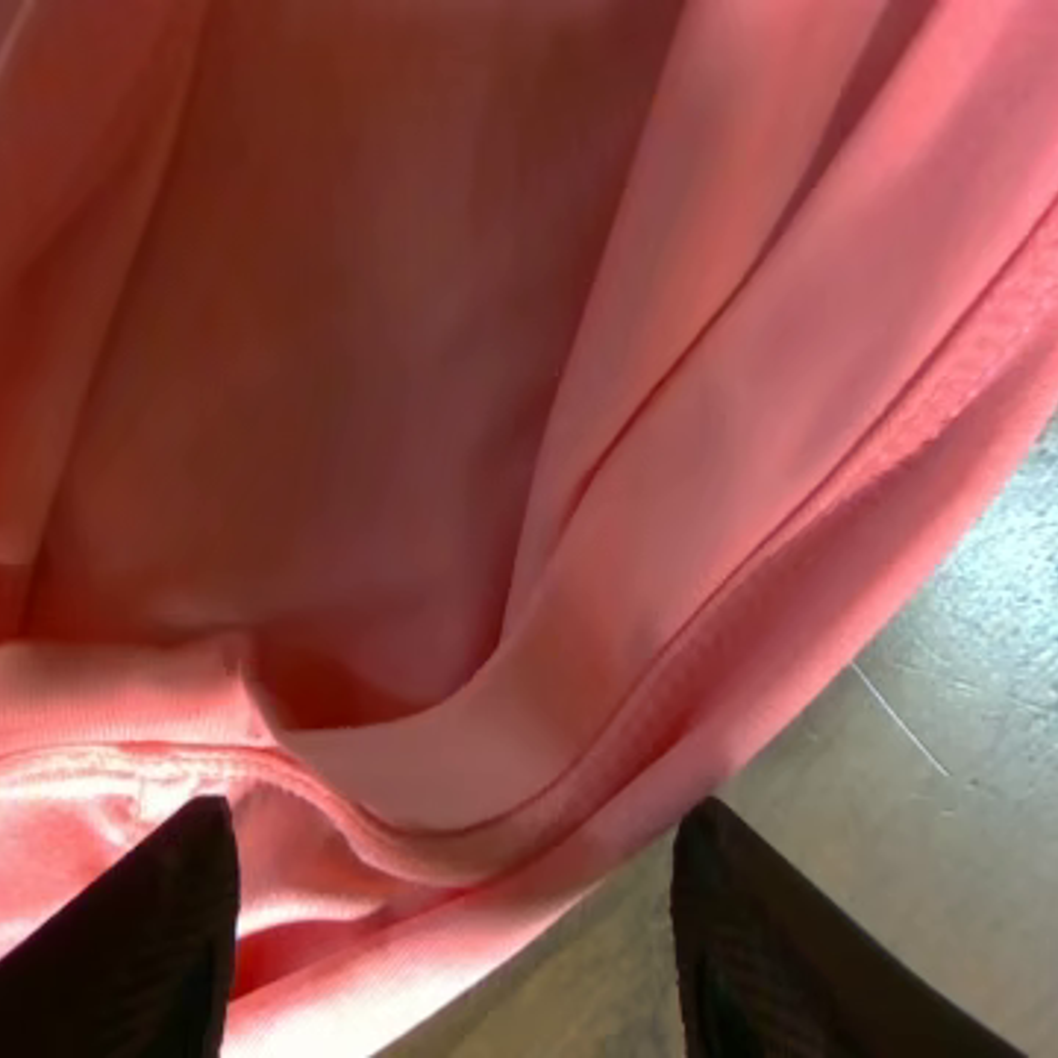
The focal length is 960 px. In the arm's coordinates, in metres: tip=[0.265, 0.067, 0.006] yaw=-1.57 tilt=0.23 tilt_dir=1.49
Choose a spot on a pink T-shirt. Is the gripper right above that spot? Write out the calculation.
Pink T-shirt: at (310, 407)
Going straight down, the gripper lands at: (470, 826)
Error right in the picture: about -0.019 m
Error up in the picture: about 0.042 m
Picture right, in the arm's axes = (cos(yaw), sin(yaw)) = (cos(-1.57), sin(-1.57)) = (0.001, -1.000)
Picture up, in the arm's axes = (-sin(yaw), cos(yaw)) = (1.000, 0.001)
Move = error right * picture right + error up * picture up = -0.019 * (0.001, -1.000) + 0.042 * (1.000, 0.001) = (0.042, 0.019) m
Target = tip + move = (0.265, 0.067) + (0.042, 0.019) = (0.307, 0.086) m
Distance to move = sqrt(0.042^2 + 0.019^2) = 0.046 m
Lined up (within 0.02 m)? 0.046 >= 0.02, so no
